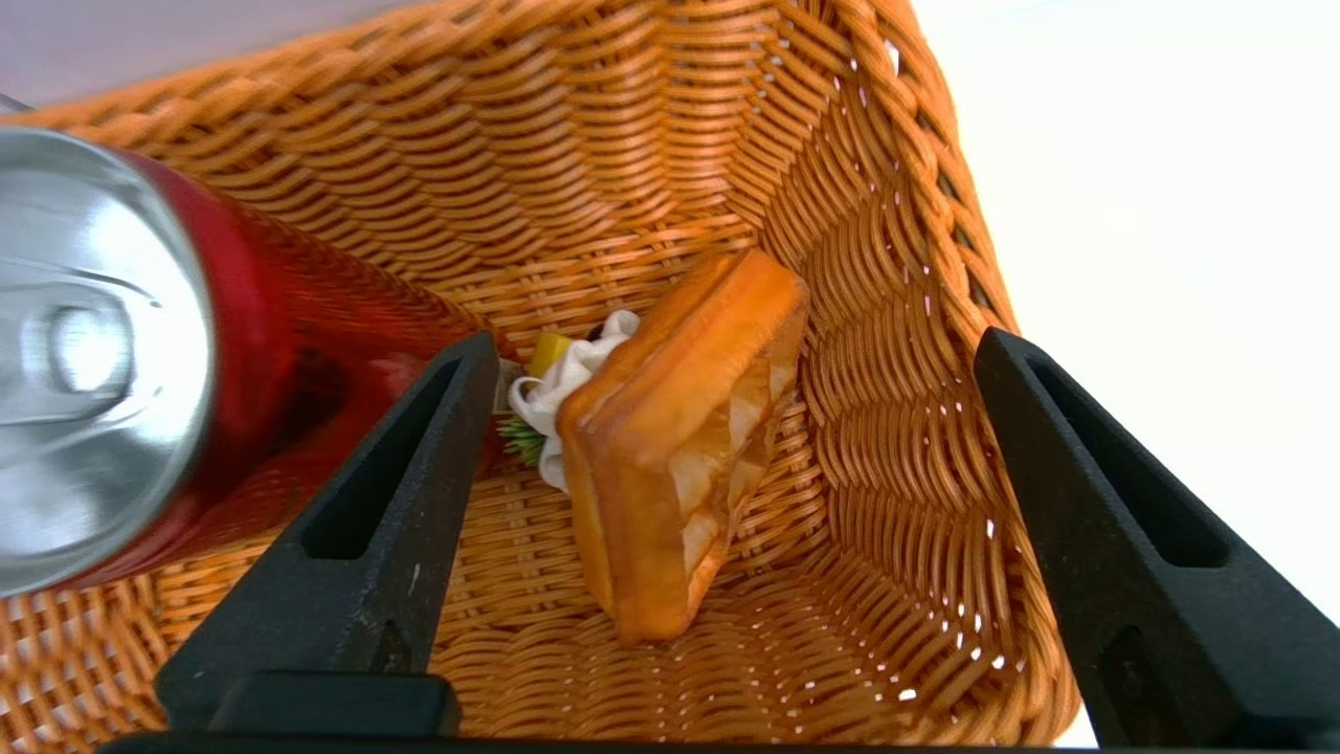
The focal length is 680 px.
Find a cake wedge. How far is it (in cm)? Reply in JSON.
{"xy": [680, 440], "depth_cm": 16.7}
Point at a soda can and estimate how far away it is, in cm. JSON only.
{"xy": [114, 346], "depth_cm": 8.2}
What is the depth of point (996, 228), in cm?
23.8
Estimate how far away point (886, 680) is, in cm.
16.0
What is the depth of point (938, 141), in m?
0.142
